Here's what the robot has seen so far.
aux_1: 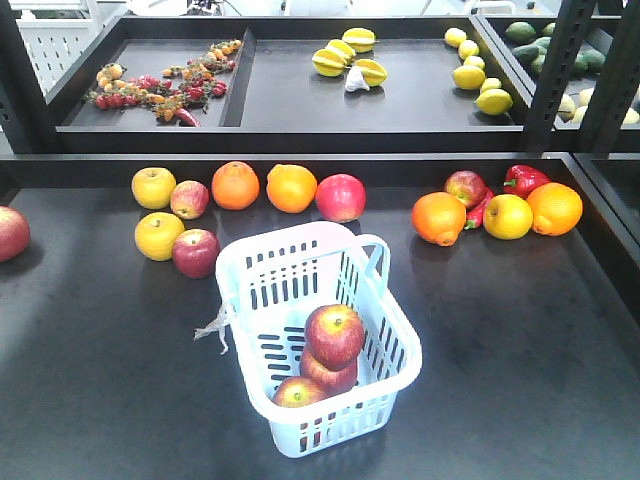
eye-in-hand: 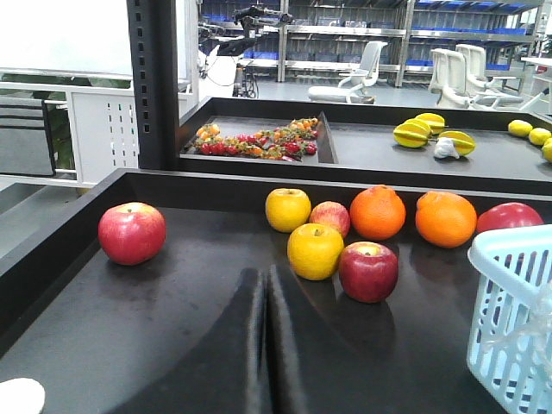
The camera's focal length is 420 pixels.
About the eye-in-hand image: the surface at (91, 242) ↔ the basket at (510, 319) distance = 58.1 cm
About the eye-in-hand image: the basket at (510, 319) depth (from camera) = 38.7 cm
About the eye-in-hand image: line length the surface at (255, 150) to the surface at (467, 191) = 54.4 cm
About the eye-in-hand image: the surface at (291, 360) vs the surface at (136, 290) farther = the surface at (136, 290)
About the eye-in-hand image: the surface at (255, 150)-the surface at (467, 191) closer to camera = the surface at (467, 191)
